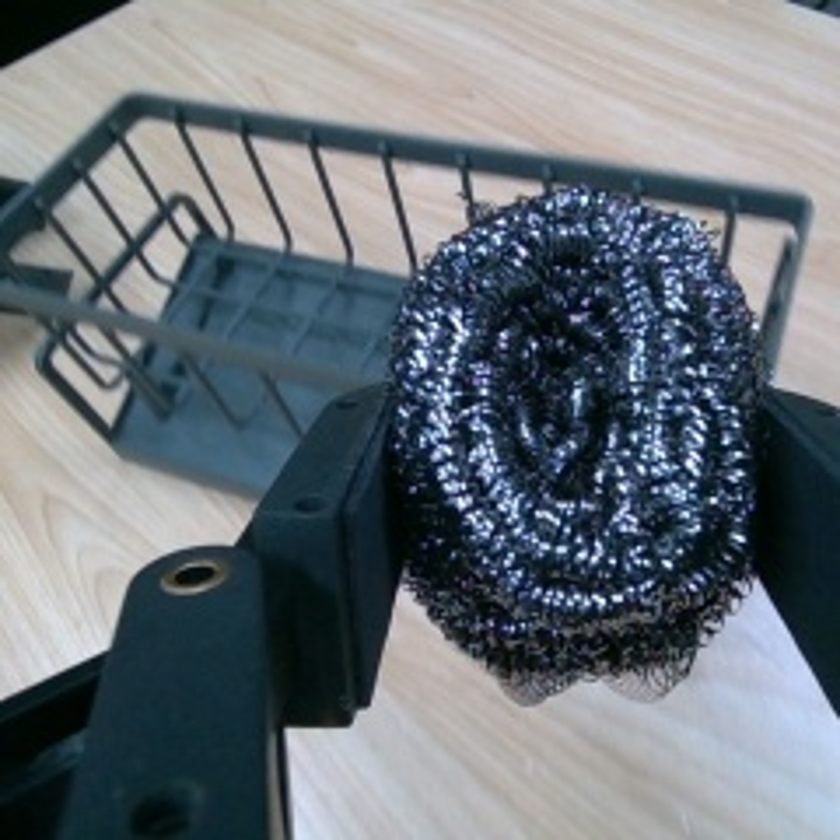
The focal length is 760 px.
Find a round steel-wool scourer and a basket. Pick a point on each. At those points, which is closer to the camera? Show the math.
Round steel-wool scourer: pixel (575, 362), depth ≈ 9.1 cm
Basket: pixel (267, 295), depth ≈ 29.4 cm
Comparison: 9.1 < 29.4
Answer: round steel-wool scourer
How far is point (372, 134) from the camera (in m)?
0.235
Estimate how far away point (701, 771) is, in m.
0.219
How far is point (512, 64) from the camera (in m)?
0.428
